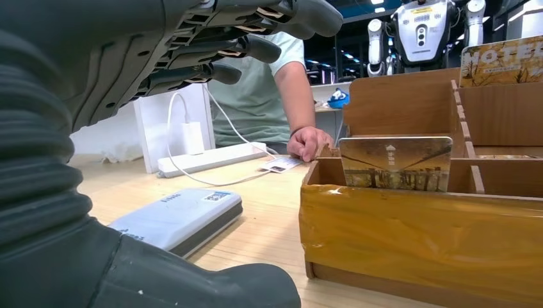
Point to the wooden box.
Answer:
(416, 237)

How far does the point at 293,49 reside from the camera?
0.784 meters

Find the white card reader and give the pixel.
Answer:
(179, 215)

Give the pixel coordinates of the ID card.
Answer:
(282,164)
